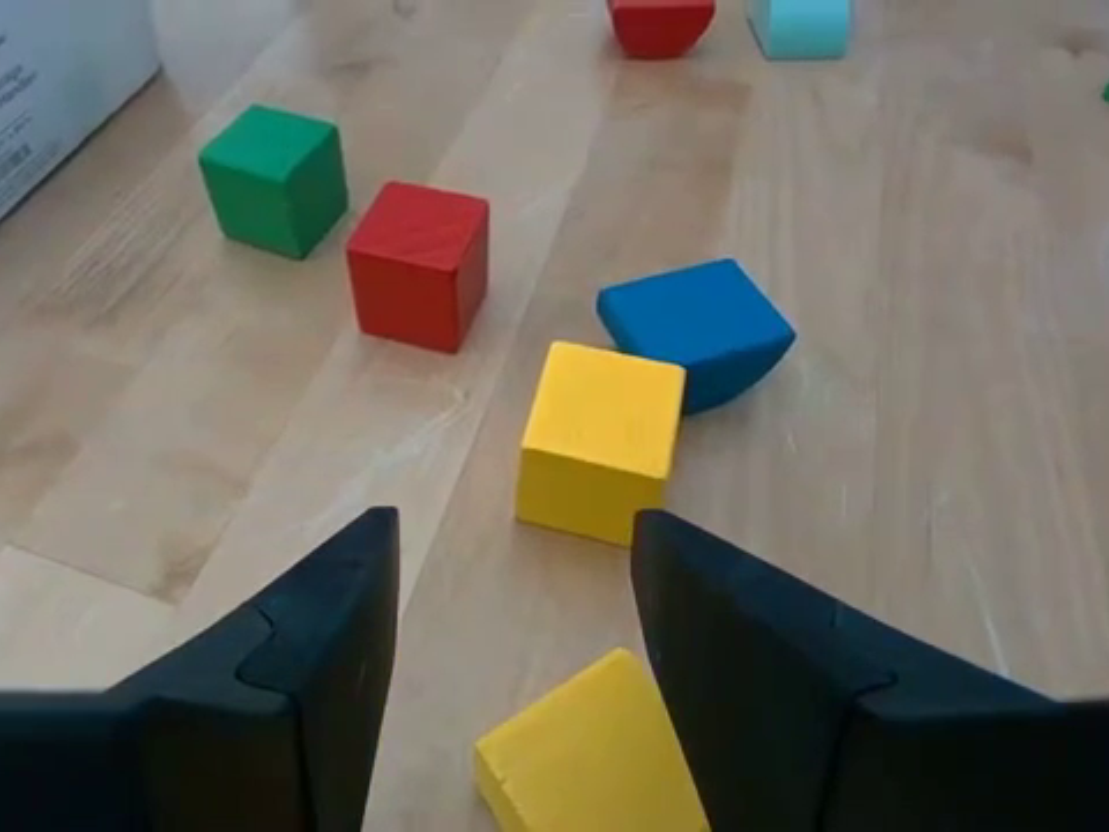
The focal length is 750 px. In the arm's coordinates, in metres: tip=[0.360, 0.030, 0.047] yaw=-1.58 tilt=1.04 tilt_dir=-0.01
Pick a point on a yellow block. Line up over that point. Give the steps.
Yellow block: pixel (590, 745)
Spot straight below the gripper: (495, 686)
Error right in the image ~ 0.013 m
Error up in the image ~ -0.020 m
Image right, in the arm's axes = (cos(yaw), sin(yaw)) = (cos(-1.58), sin(-1.58)) = (-0.009, -1.000)
Image up, in the arm's axes = (-sin(yaw), cos(yaw)) = (1.000, -0.009)
Move = error right * image right + error up * image up = 0.013 * (-0.009, -1.000) + (-0.020) * (1.000, -0.009) = (-0.020, -0.013) m
New position = tip + move = (0.360, 0.030) + (-0.020, -0.013) = (0.340, 0.017) m
Distance to move = sqrt((-0.020)**2 + (-0.013)**2) = 0.024 m
Lined up before the move (within 0.02 m)? 0.024 >= 0.02, so no
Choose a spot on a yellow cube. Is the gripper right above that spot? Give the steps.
Yellow cube: pixel (601, 440)
Spot straight below the gripper: (495, 686)
Error right in the image ~ 0.022 m
Error up in the image ~ 0.038 m
Image right, in the arm's axes = (cos(yaw), sin(yaw)) = (cos(-1.58), sin(-1.58)) = (-0.009, -1.000)
Image up, in the arm's axes = (-sin(yaw), cos(yaw)) = (1.000, -0.009)
Move = error right * image right + error up * image up = 0.022 * (-0.009, -1.000) + 0.038 * (1.000, -0.009) = (0.038, -0.022) m
New position = tip + move = (0.360, 0.030) + (0.038, -0.022) = (0.398, 0.008) m
Distance to move = sqrt(0.038**2 + (-0.022)**2) = 0.044 m
Lined up (within 0.02 m)? 0.044 >= 0.02, so no
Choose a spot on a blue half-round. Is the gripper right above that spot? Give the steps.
Blue half-round: pixel (698, 331)
Spot straight below the gripper: (495, 686)
Error right in the image ~ 0.050 m
Error up in the image ~ 0.074 m
Image right, in the arm's axes = (cos(yaw), sin(yaw)) = (cos(-1.58), sin(-1.58)) = (-0.009, -1.000)
Image up, in the arm's axes = (-sin(yaw), cos(yaw)) = (1.000, -0.009)
Move = error right * image right + error up * image up = 0.050 * (-0.009, -1.000) + 0.074 * (1.000, -0.009) = (0.074, -0.051) m
New position = tip + move = (0.360, 0.030) + (0.074, -0.051) = (0.434, -0.021) m
Distance to move = sqrt(0.074**2 + (-0.051)**2) = 0.090 m
Lined up (within 0.02 m)? 0.090 >= 0.02, so no
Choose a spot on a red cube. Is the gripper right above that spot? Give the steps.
Red cube: pixel (419, 262)
Spot straight below the gripper: (495, 686)
Error right in the image ~ -0.016 m
Error up in the image ~ 0.091 m
Image right, in the arm's axes = (cos(yaw), sin(yaw)) = (cos(-1.58), sin(-1.58)) = (-0.009, -1.000)
Image up, in the arm's axes = (-sin(yaw), cos(yaw)) = (1.000, -0.009)
Move = error right * image right + error up * image up = -0.016 * (-0.009, -1.000) + 0.091 * (1.000, -0.009) = (0.091, 0.015) m
New position = tip + move = (0.360, 0.030) + (0.091, 0.015) = (0.451, 0.045) m
Distance to move = sqrt(0.091**2 + 0.015**2) = 0.092 m
Lined up (within 0.02 m)? 0.092 >= 0.02, so no
